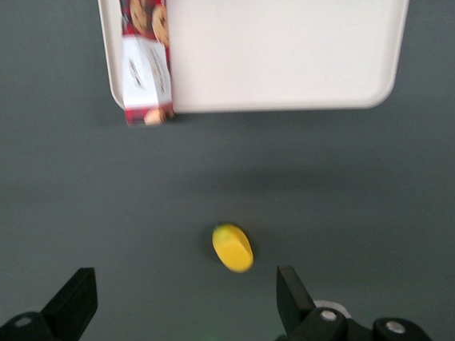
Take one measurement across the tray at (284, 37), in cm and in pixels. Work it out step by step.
Actual size ≈ 28.2 cm
Edges: (170, 42), (400, 42)
Apparent size = 400 - 170 = 230 px
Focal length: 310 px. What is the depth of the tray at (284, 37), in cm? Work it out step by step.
Distance = focal length · actual size / apparent size = 310 · 28.2 / 230 = 38.0 cm
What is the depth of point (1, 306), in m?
0.549
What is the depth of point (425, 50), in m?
0.381
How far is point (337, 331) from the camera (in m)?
0.096
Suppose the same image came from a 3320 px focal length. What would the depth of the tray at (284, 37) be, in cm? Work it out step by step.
Distance = focal length · actual size / apparent size = 3320 · 28.2 / 230 = 407.1 cm
